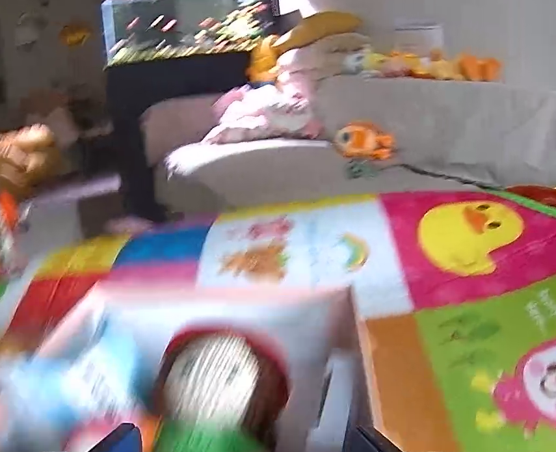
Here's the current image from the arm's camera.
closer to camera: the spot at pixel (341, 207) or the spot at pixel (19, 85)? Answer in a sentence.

The nearer one is the spot at pixel (341, 207).

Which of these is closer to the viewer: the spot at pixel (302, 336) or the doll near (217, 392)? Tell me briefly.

The doll near (217, 392), I think.

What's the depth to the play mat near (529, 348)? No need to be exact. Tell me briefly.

13 inches, roughly.

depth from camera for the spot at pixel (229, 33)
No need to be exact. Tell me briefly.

About 99 inches.

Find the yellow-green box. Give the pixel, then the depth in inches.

I can't answer that: there isn't a yellow-green box in the photo.

